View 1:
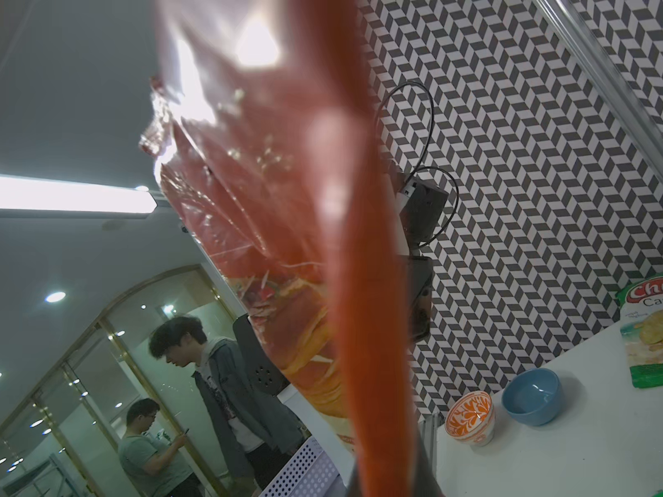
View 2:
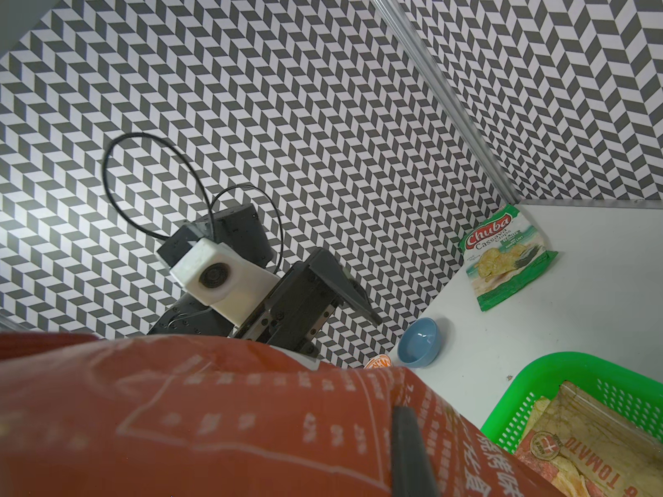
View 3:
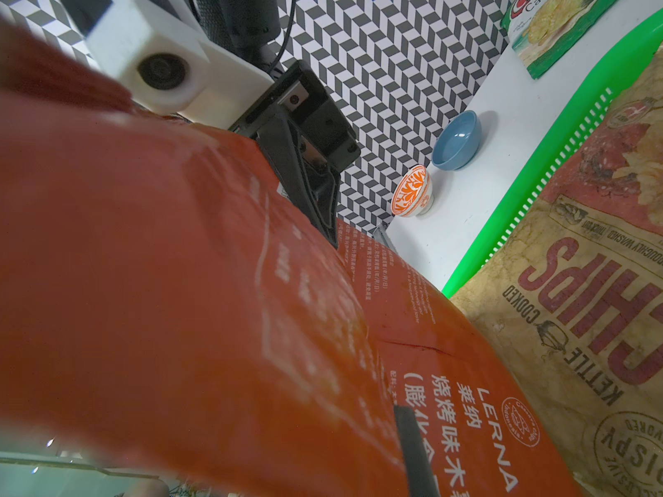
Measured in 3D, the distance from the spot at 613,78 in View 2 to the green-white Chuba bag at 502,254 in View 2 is 34.7 cm.
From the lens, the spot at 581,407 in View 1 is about 40.4 cm away.
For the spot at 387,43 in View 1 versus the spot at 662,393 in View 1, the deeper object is the spot at 387,43 in View 1.
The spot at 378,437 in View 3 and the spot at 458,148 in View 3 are 58.0 cm apart.
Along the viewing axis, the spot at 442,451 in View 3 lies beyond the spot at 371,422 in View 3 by 4.5 cm.
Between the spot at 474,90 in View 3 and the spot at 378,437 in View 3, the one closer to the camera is the spot at 378,437 in View 3.
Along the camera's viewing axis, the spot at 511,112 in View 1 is 55.3 cm out.
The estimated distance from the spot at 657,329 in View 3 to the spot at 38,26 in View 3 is 87.0 cm.
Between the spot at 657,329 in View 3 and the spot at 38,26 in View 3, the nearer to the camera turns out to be the spot at 657,329 in View 3.
